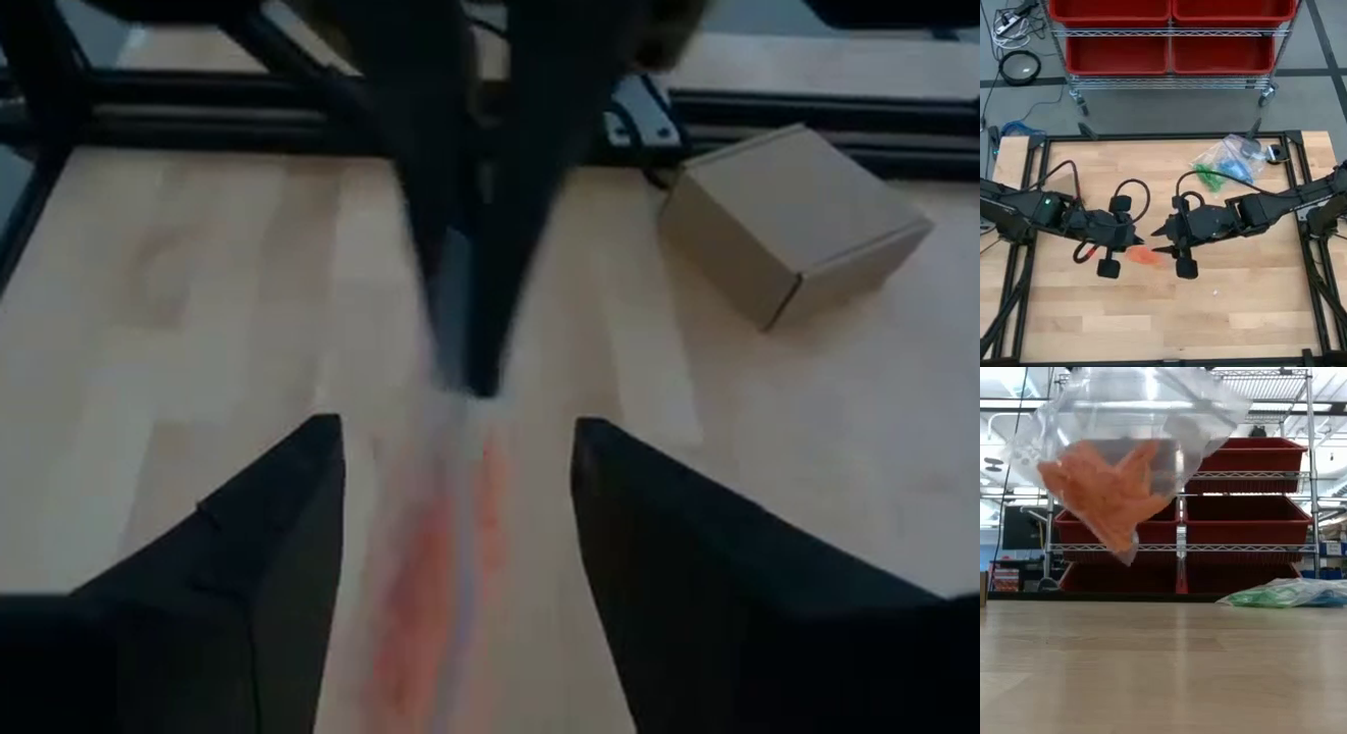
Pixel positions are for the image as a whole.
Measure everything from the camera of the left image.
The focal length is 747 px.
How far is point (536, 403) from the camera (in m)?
0.417
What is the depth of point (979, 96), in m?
0.559
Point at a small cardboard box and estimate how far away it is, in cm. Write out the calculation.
Pixel: (786, 221)
Endpoints: (717, 149), (861, 291)
Size in the image = sqrt((861 - 717)^2 + (291 - 149)^2) = 202 px
True size ≈ 12.1 cm
Depth = focal length * true size / size in the image = 747 * 12.1 / 202 = 44.7 cm
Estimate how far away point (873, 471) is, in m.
0.391
